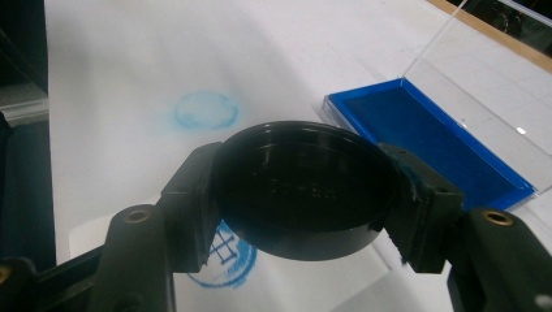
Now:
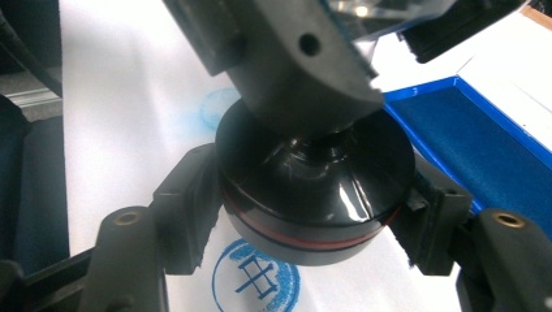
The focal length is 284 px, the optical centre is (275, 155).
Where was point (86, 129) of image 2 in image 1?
[69, 126]
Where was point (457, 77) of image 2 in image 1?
[403, 79]
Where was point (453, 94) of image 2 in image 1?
[399, 93]
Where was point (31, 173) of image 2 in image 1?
[16, 171]
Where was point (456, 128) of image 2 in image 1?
[399, 121]
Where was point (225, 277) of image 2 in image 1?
hidden
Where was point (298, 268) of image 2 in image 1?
hidden
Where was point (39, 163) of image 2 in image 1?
[24, 161]
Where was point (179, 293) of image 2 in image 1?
hidden
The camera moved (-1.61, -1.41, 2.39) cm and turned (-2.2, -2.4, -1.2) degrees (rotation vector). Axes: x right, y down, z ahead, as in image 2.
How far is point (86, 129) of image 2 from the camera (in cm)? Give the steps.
Same point in image 1: (69, 126)
Lens distortion: small
With the camera's turn undone = (69, 126) rotated by (2.2, 2.4, 1.2) degrees = (86, 112)
Shift in y = 112 − 129 = -17 px
Pixels from centre = 112 − 155 = -43 px
Depth = (focal length × move down − pixels from centre × move ahead) ÷ shift = (284 × (-1.41) − (-43) × 2.39) ÷ (-17) = (-400.44 − (-102.77)) ÷ (-17) = -297.67 ÷ (-17) = 17.5 cm
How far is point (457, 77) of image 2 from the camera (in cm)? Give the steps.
Same point in image 1: (403, 79)
Lens distortion: small
With the camera's turn undone = (403, 79) rotated by (2.2, 2.4, 1.2) degrees = (421, 68)
Shift in x = 421 − 457 = -36 px
Pixels from centre = 421 − 275 = 146 px
Depth = (focal length × move right − pixels from centre × move ahead) ÷ shift = (284 × (-1.61) − 146 × 2.39) ÷ (-36) = (-457.24 − 348.94) ÷ (-36) = -806.18 ÷ (-36) = 22.4 cm
